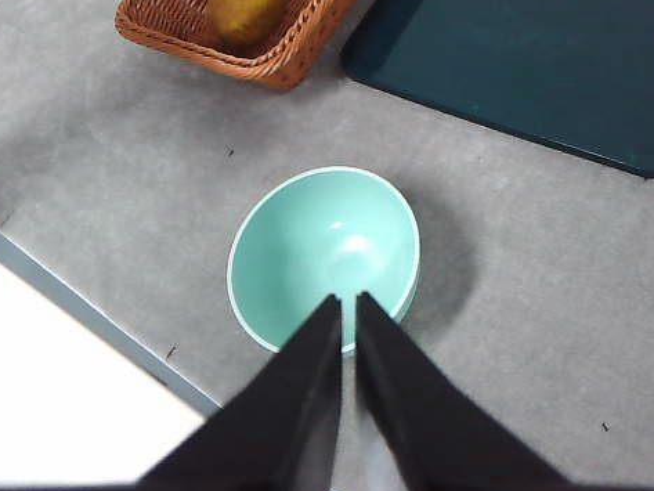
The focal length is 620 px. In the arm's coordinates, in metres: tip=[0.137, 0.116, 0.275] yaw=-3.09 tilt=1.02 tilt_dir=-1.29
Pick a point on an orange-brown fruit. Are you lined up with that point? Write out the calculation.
Orange-brown fruit: at (248, 3)
Where the gripper would land if lowered vertically: (518, 489)
Gap right in the image: about -0.150 m
Gap up in the image: about 0.342 m
Image right, in the arm's axes = (cos(yaw), sin(yaw)) = (cos(-3.09), sin(-3.09)) = (-0.999, -0.052)
Image up, in the arm's axes = (-sin(yaw), cos(yaw)) = (0.052, -0.999)
Move = gap right * image right + gap up * image up = -0.150 * (-0.999, -0.052) + 0.342 * (0.052, -0.999) = (0.168, -0.334) m
Target = tip + move = (0.137, 0.116) + (0.168, -0.334) = (0.305, -0.218) m
Length of the move = sqrt(0.168^2 + (-0.334)^2) = 0.374 m
Lined up (within 0.02 m)? 0.374 >= 0.02, so no
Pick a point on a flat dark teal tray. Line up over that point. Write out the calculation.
Flat dark teal tray: at (556, 47)
Where the gripper would land if lowered vertically: (518, 489)
Gap right in the image: about 0.071 m
Gap up in the image: about 0.278 m
Image right, in the arm's axes = (cos(yaw), sin(yaw)) = (cos(-3.09), sin(-3.09)) = (-0.999, -0.052)
Image up, in the arm's axes = (-sin(yaw), cos(yaw)) = (0.052, -0.999)
Move = gap right * image right + gap up * image up = 0.071 * (-0.999, -0.052) + 0.278 * (0.052, -0.999) = (-0.056, -0.281) m
Target = tip + move = (0.137, 0.116) + (-0.056, -0.281) = (0.081, -0.165) m
Length of the move = sqrt((-0.056)^2 + (-0.281)^2) = 0.287 m
Lined up before moving (within 0.02 m)? 0.287 >= 0.02, so no
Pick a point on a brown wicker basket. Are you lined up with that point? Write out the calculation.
Brown wicker basket: at (324, 13)
Where the gripper would land if lowered vertically: (518, 489)
Gap right in the image: about -0.086 m
Gap up in the image: about 0.314 m
Image right, in the arm's axes = (cos(yaw), sin(yaw)) = (cos(-3.09), sin(-3.09)) = (-0.999, -0.052)
Image up, in the arm's axes = (-sin(yaw), cos(yaw)) = (0.052, -0.999)
Move = gap right * image right + gap up * image up = -0.086 * (-0.999, -0.052) + 0.314 * (0.052, -0.999) = (0.102, -0.309) m
Target = tip + move = (0.137, 0.116) + (0.102, -0.309) = (0.239, -0.193) m
Length of the move = sqrt(0.102^2 + (-0.309)^2) = 0.325 m
Lined up (within 0.02 m)? 0.325 >= 0.02, so no
